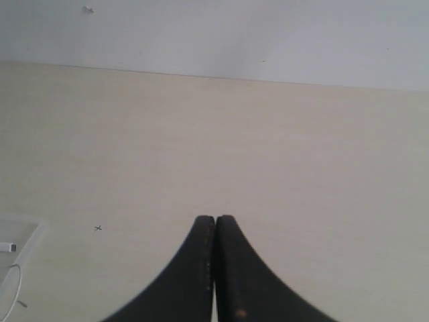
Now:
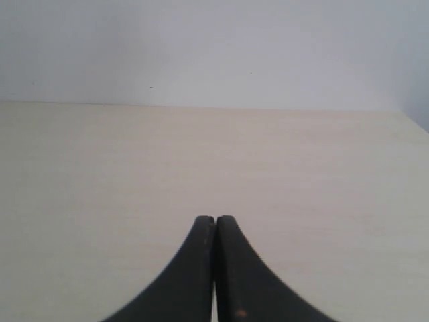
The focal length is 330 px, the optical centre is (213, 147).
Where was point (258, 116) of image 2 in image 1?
[390, 103]
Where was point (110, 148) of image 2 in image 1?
[232, 144]
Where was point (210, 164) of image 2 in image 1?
[346, 172]
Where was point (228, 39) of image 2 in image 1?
[367, 13]
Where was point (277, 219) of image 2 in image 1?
out of view
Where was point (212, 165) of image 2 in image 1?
[349, 175]
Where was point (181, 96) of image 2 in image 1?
[298, 76]
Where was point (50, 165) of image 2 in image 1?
[179, 164]
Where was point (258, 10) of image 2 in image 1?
out of view
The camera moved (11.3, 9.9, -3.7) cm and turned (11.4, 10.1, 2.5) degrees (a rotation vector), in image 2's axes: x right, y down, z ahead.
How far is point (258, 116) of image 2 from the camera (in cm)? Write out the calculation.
In image 1: (390, 103)
Lens distortion: small
Without the rotation = (390, 103) rotated by (-11.4, -10.1, -2.5) degrees = (319, 164)
Disparity in x = 319 - 258 = 61 px
Pixels from centre = 319 - 213 = 106 px
Depth = (focal length * move right - pixels from centre * move ahead) / disparity = (330 * 11.3 - 106 * (-3.7)) / 61 = (3729 - (-392.2)) / 61 = 4121.2 / 61 = 67.6 cm
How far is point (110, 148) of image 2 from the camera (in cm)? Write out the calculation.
In image 1: (232, 144)
Lens distortion: small
Without the rotation = (232, 144) rotated by (-11.4, -10.1, -2.5) degrees = (175, 211)
Disparity in x = 175 - 110 = 65 px
Pixels from centre = 175 - 213 = -38 px
Depth = (focal length * move right - pixels from centre * move ahead) / disparity = (330 * 11.3 - (-38) * (-3.7)) / 65 = (3729 - 140.6) / 65 = 3588.4 / 65 = 55.2 cm
